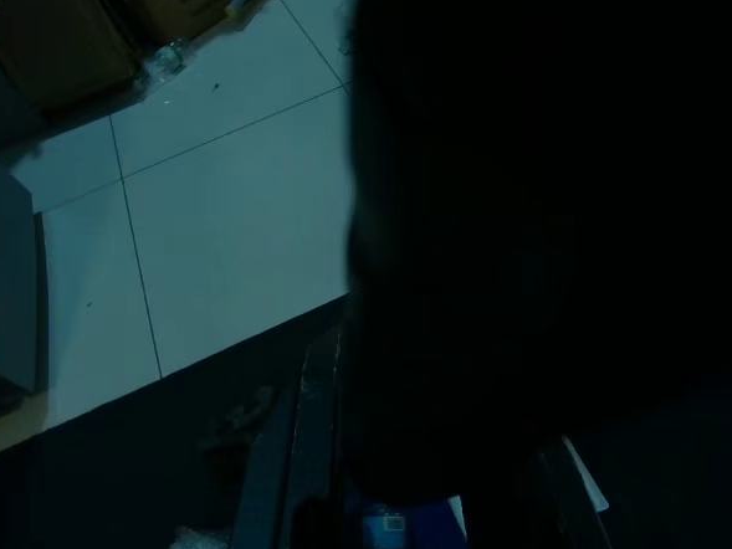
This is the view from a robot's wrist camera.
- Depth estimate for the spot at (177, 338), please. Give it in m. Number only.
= 0.967
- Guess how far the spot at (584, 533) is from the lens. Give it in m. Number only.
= 0.069
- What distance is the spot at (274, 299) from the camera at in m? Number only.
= 0.970
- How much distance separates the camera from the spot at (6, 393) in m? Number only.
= 0.880
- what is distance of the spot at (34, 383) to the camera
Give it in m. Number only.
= 0.924
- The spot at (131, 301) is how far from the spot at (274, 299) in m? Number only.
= 0.315
